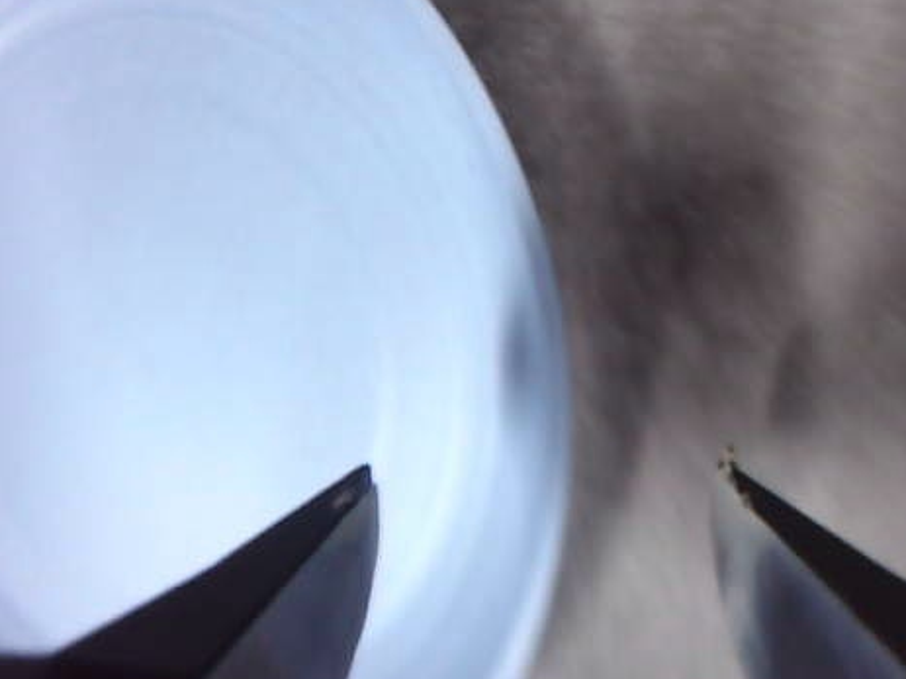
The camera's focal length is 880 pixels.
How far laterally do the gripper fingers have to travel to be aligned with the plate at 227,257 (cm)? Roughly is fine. 6 cm to the left.
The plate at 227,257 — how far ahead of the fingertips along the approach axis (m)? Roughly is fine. 0.06 m.
